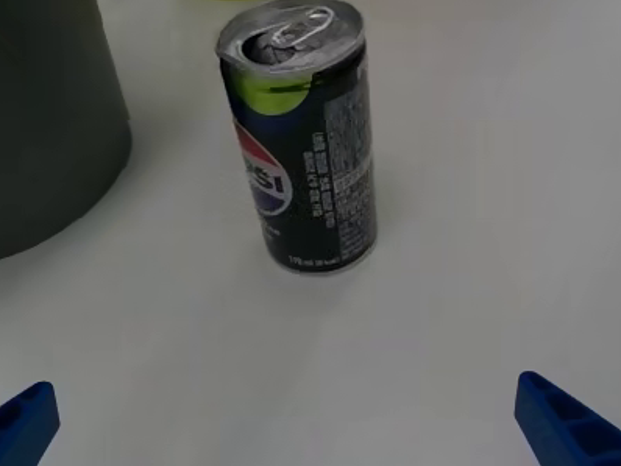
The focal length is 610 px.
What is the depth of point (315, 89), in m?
0.199
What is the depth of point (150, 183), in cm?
32.9
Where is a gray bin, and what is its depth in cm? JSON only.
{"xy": [0, 33], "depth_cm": 24.3}
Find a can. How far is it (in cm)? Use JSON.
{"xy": [305, 141], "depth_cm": 21.1}
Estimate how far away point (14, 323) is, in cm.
27.6
